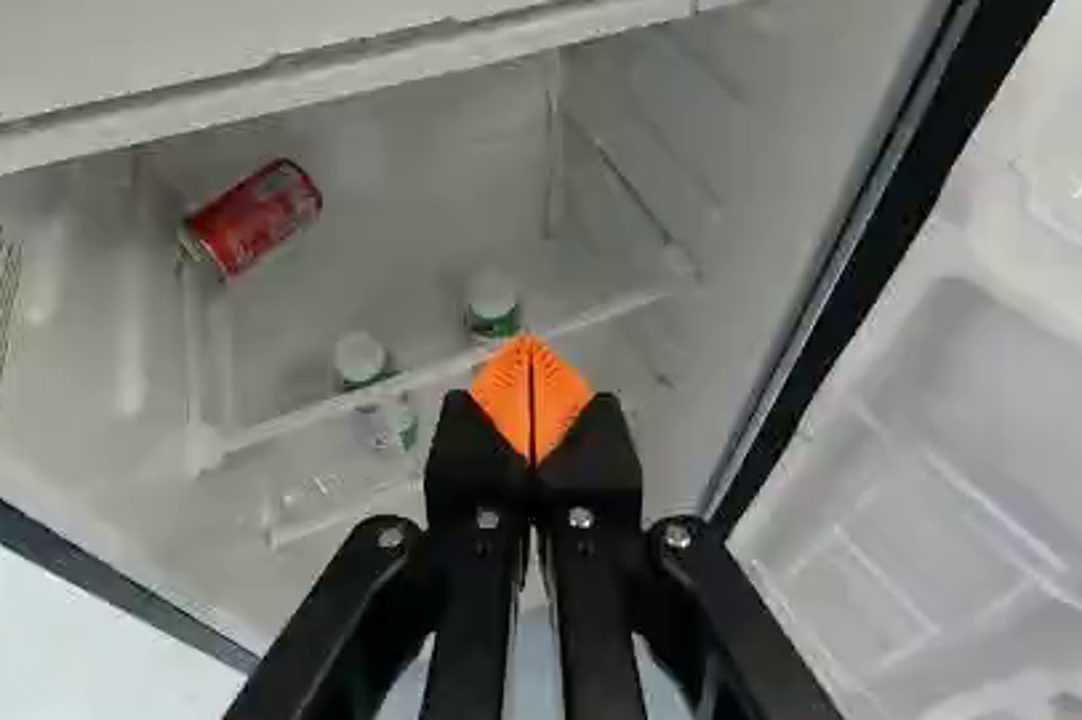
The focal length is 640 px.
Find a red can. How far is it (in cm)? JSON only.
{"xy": [251, 217], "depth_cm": 56.5}
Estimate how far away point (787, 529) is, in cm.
42.7
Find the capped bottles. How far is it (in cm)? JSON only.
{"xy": [494, 305], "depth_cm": 55.6}
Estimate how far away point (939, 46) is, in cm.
27.9
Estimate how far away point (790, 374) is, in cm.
46.9
